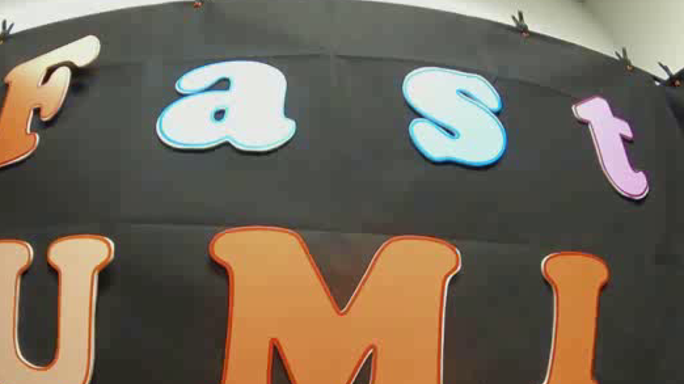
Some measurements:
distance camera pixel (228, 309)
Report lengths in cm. 43.3 centimetres
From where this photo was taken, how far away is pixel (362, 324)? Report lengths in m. 0.446 metres
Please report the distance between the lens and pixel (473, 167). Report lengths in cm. 56.1 centimetres
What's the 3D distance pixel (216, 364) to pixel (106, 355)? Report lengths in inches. 5.4 inches
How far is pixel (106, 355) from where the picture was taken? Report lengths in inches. 15.6 inches
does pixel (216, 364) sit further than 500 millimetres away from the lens No
